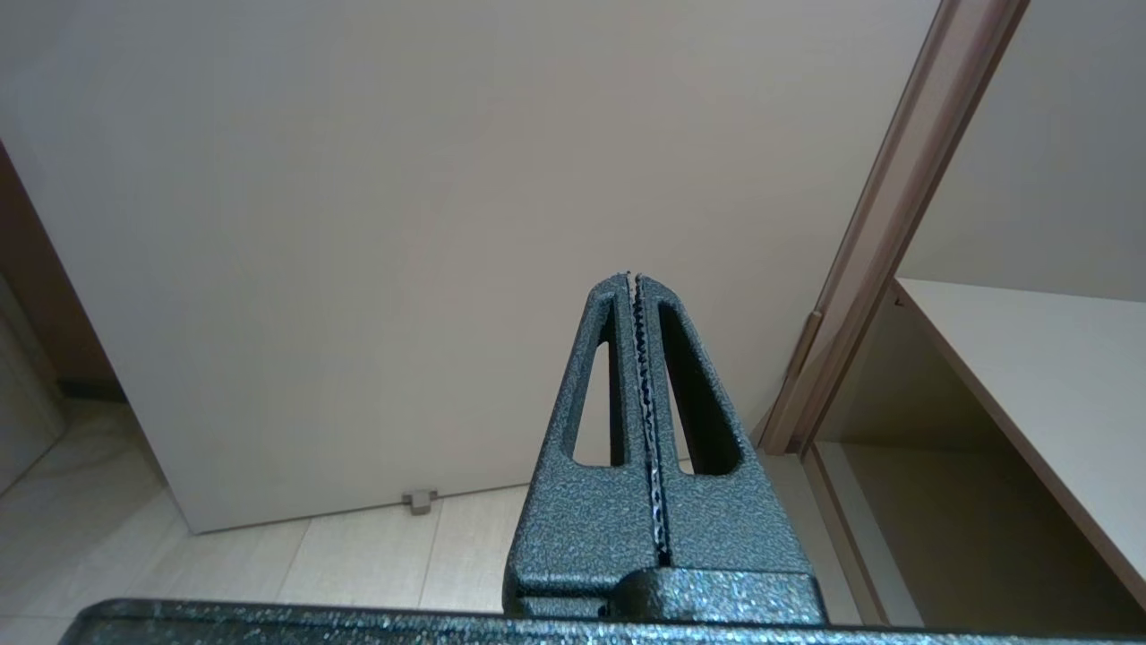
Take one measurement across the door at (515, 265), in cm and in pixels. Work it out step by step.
Real size ≈ 85.9 cm
Opposite edges: (63, 265), (830, 265)
Size in pixels = 830 - 63 = 767 px
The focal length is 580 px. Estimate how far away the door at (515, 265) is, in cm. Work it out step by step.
Distance = focal length · real size / size in pixels = 580 · 85.9 / 767 = 65.0 cm
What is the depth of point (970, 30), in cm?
57.7
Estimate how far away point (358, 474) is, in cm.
80.2
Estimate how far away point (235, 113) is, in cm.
50.9
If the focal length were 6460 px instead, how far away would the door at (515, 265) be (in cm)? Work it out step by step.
Distance = focal length · real size / size in pixels = 6460 · 85.9 / 767 = 723.5 cm
